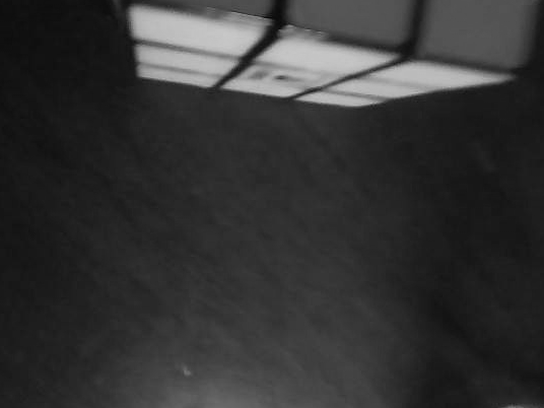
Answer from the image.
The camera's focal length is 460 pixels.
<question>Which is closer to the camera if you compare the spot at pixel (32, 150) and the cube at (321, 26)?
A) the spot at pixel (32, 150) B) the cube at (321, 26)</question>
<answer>B</answer>
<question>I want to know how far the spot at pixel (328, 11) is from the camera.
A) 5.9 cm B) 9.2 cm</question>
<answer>A</answer>
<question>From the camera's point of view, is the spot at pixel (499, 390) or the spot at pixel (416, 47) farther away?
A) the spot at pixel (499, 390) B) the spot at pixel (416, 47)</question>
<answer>A</answer>
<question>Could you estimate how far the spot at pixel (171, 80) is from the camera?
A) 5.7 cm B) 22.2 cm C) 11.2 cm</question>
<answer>C</answer>
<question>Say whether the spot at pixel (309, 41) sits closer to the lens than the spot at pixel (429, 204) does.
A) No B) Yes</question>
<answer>B</answer>
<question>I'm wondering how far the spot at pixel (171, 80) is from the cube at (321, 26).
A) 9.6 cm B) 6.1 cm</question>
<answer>B</answer>
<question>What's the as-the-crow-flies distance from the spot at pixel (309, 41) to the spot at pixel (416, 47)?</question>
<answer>1.5 cm</answer>
